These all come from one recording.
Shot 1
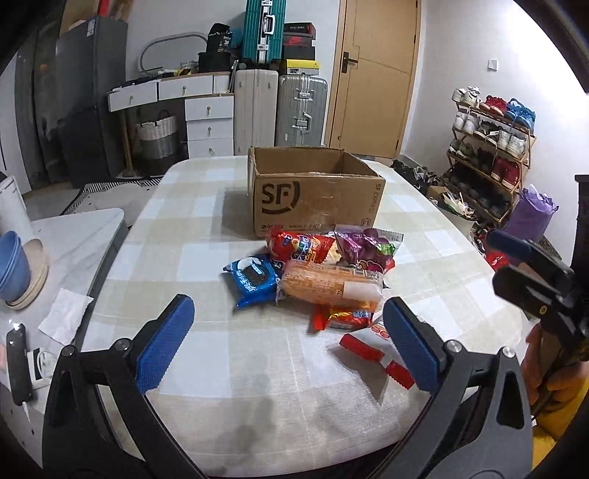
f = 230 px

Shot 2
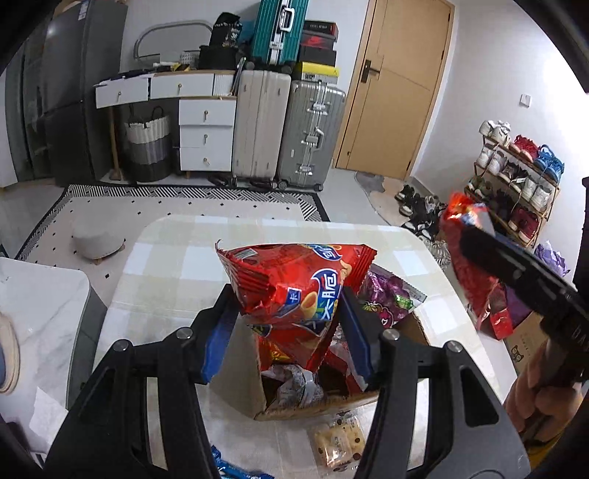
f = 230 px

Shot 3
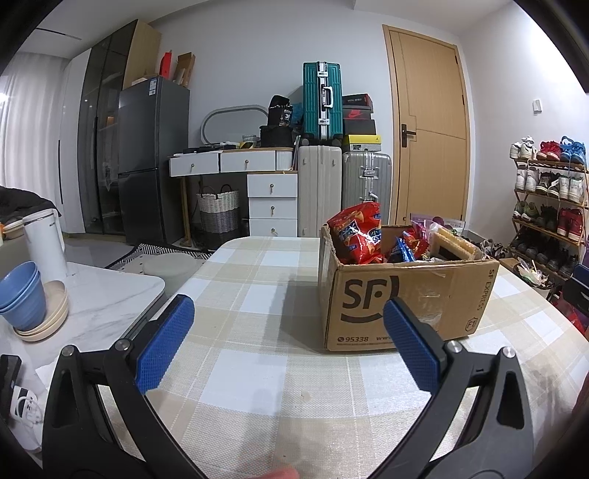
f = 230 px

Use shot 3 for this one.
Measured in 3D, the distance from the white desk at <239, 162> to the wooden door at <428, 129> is 96.2 inches.
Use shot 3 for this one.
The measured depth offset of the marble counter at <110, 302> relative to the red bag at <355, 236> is 5.6 inches.
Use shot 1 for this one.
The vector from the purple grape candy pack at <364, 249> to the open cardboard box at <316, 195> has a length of 4.4 inches.
